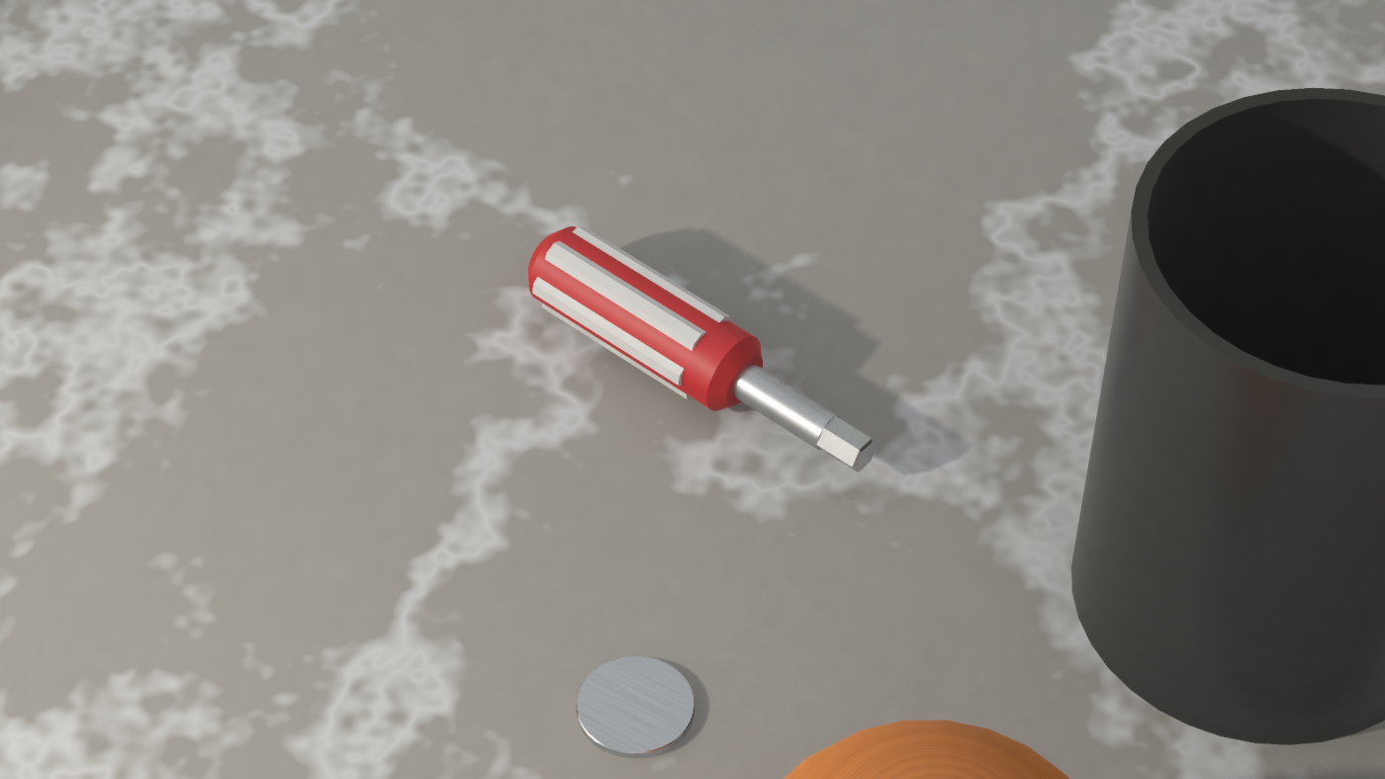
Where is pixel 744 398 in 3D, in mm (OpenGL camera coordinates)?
(11, -2, -641)

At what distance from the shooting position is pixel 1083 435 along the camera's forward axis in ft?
2.126

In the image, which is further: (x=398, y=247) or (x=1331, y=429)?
(x=398, y=247)

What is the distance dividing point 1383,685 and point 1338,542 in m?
0.054

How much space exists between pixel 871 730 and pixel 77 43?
0.996 feet

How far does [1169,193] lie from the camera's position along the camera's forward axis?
565 mm

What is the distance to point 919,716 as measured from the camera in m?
0.599

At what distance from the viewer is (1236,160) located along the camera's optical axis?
22.59 inches

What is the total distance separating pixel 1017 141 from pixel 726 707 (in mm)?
177

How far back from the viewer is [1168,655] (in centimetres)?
58.7

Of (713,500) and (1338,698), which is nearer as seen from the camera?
(1338,698)

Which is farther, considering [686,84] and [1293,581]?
[686,84]

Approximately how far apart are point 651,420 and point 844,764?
148 millimetres

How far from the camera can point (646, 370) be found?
654mm

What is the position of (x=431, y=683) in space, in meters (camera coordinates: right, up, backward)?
(-0.052, -0.059, -0.603)

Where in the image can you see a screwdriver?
[677,337]

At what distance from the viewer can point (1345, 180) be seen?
0.580 metres

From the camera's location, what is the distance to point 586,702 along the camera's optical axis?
23.55 inches
